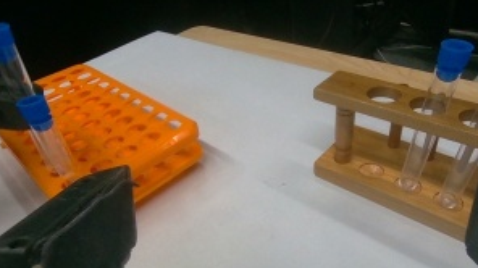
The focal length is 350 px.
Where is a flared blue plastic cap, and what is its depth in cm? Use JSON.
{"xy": [33, 107], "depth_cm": 21.5}
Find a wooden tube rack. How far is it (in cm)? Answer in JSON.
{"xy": [359, 165], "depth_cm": 28.9}
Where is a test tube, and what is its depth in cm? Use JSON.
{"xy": [456, 49], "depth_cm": 18.8}
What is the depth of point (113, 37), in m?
1.247
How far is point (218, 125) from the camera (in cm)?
38.6
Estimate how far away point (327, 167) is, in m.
0.292
